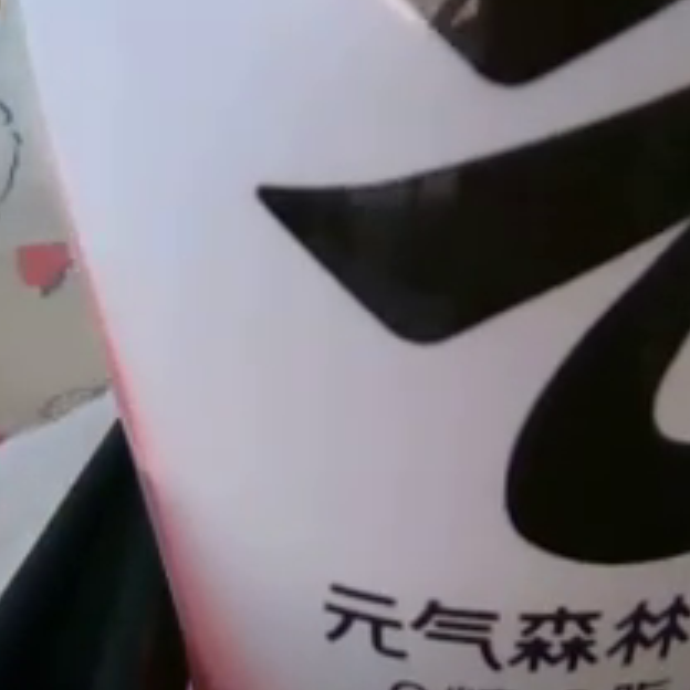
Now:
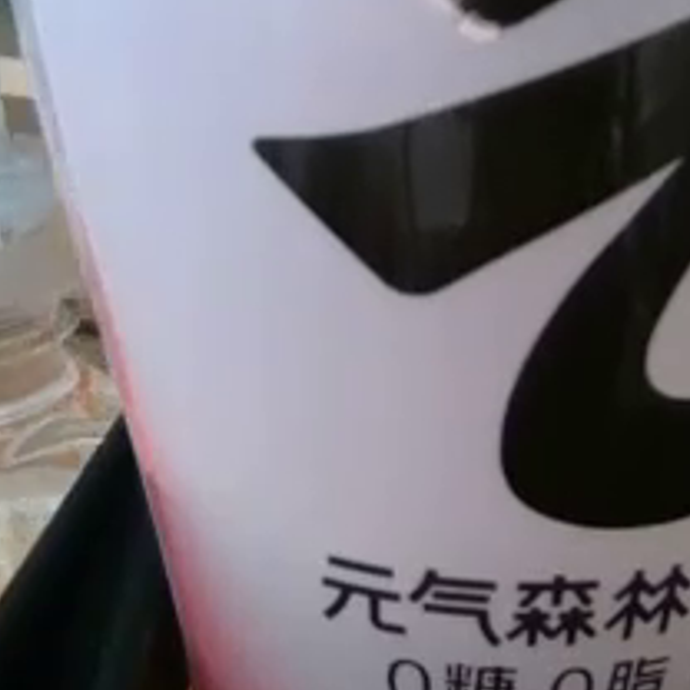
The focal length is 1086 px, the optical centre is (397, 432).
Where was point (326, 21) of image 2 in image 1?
moved
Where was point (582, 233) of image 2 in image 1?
moved
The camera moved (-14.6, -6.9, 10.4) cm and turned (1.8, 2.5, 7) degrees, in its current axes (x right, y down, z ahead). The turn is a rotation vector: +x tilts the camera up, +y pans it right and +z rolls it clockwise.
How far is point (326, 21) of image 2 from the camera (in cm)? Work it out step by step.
Match in image 1: it moved, so can't triangulate
Depth by eye ≈ 5.1 cm
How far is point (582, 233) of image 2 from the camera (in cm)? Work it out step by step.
Match in image 1: it moved, so can't triangulate
Depth by eye ≈ 5.6 cm
